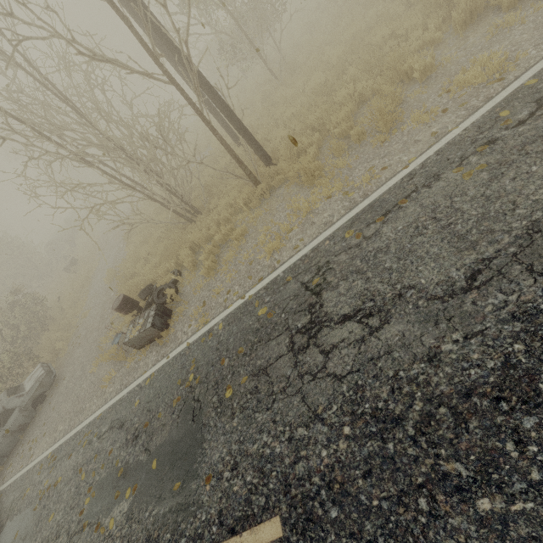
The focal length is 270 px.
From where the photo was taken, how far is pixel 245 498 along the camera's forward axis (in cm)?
342

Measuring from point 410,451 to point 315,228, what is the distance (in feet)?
13.5

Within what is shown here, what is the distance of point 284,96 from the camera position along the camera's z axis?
414 inches

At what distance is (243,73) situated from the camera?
1722 cm

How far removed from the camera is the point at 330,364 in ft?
12.0

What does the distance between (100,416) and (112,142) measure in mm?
7212

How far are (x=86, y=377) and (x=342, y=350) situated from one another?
9386 mm

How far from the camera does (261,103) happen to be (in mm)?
13109

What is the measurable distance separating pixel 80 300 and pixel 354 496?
17.9 m

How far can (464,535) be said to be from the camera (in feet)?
7.16

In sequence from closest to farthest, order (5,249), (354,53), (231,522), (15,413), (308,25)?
1. (231,522)
2. (354,53)
3. (15,413)
4. (308,25)
5. (5,249)

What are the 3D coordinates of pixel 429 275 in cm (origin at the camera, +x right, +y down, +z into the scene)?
(203, 5, 347)

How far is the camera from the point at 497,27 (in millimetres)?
5527

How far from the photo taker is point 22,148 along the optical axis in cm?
3309

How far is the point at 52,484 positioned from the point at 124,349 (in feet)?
10.9

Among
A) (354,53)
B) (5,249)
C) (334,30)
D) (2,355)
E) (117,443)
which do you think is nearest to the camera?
(117,443)

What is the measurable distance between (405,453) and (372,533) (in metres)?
0.76

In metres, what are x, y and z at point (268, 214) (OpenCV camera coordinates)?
(-0.08, -1.54, 7.32)

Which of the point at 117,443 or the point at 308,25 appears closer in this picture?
the point at 117,443

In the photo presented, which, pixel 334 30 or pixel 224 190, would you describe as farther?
pixel 334 30

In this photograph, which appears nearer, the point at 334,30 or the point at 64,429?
the point at 64,429

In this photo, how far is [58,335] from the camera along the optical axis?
13.7 m

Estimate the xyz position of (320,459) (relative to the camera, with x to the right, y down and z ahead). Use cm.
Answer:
(56, 216, 312)
